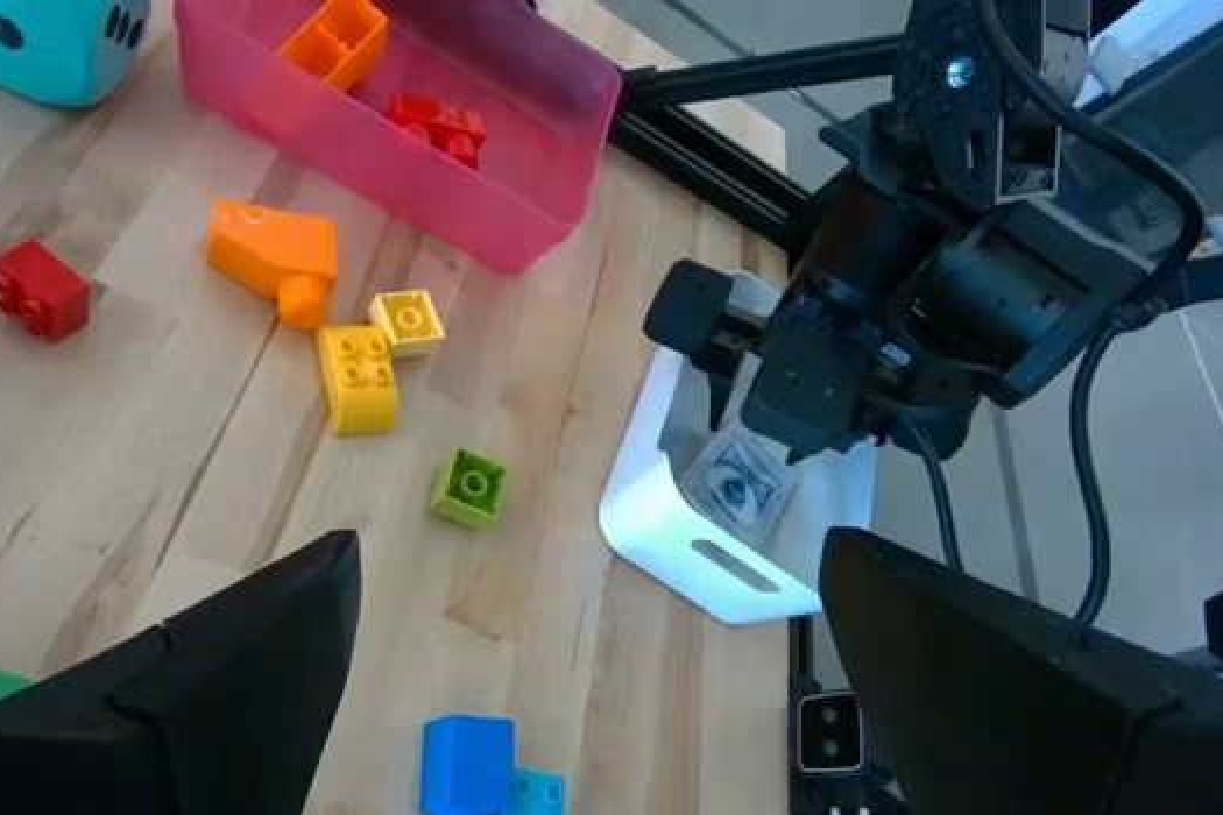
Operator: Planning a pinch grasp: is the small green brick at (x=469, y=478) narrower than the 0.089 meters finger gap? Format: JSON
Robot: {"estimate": true}
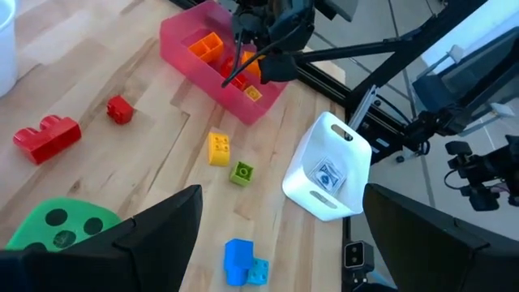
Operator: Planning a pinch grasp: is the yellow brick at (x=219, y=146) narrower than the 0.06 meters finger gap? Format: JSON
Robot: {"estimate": true}
